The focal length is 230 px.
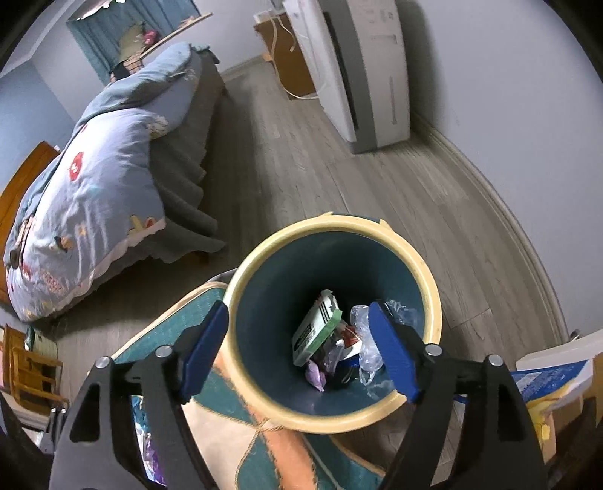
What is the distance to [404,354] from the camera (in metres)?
0.072

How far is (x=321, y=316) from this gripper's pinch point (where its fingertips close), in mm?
242

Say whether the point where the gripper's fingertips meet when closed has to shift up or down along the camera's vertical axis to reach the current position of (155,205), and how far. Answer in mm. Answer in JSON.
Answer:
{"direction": "up", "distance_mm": 117}

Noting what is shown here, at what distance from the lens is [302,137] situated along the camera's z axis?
870mm

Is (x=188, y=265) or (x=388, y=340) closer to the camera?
(x=388, y=340)

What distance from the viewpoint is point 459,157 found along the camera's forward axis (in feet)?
1.691

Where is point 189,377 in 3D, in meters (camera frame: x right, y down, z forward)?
(-0.038, 0.045, 0.064)

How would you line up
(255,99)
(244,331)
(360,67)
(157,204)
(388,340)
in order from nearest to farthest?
(388,340) → (244,331) → (157,204) → (360,67) → (255,99)

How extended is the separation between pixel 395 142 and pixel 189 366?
0.840 metres

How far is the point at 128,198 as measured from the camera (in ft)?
1.116

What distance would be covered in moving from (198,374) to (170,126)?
68.2 cm

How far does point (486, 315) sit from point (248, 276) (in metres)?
0.504

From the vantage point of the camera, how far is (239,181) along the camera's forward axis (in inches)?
33.25

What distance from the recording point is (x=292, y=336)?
41.9cm

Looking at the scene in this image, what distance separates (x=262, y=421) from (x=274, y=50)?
132.1 cm

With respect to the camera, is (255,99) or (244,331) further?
(255,99)

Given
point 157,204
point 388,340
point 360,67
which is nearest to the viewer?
point 388,340

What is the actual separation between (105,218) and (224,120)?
114.1 cm

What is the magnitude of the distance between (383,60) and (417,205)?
42.2 centimetres

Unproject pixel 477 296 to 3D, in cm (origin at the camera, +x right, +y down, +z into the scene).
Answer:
(40.7, 11.2, 40.2)

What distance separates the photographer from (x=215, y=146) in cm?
107.1

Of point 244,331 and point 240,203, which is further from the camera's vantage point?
point 240,203

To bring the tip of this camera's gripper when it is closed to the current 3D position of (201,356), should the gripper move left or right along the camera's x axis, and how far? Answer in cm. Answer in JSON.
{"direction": "left", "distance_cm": 3.9}

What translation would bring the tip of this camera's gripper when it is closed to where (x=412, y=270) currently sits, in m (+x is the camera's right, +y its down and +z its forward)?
(0.127, -0.009, 0.110)

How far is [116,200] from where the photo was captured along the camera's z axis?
0.331 meters

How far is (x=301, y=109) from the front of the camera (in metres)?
1.009

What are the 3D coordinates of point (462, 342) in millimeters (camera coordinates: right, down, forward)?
(349, 203, 371)
